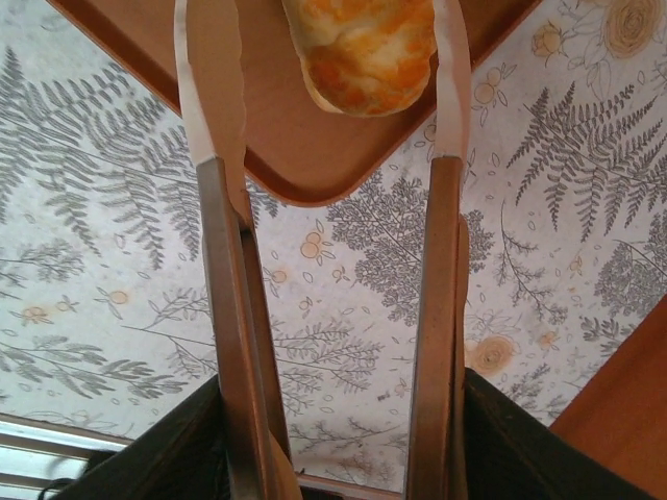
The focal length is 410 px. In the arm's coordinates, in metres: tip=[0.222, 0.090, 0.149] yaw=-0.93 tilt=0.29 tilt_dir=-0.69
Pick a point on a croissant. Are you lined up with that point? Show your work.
Croissant: pixel (365, 51)
Spot straight below the gripper: (268, 215)
Offset right in the image: about 0.039 m
Offset up in the image: about 0.079 m
Image right, in the arm's axes = (cos(yaw), sin(yaw)) = (cos(-0.93), sin(-0.93)) = (0.598, -0.802)
Image up, in the arm's axes = (-sin(yaw), cos(yaw)) = (0.802, 0.598)
Move = offset right * image right + offset up * image up = 0.039 * (0.598, -0.802) + 0.079 * (0.802, 0.598) = (0.087, 0.016) m
Goal = tip + move = (0.222, 0.090) + (0.087, 0.016) = (0.309, 0.106) m
Distance to move = sqrt(0.087^2 + 0.016^2) = 0.088 m
Lined up (within 0.02 m)? 0.088 >= 0.02, so no
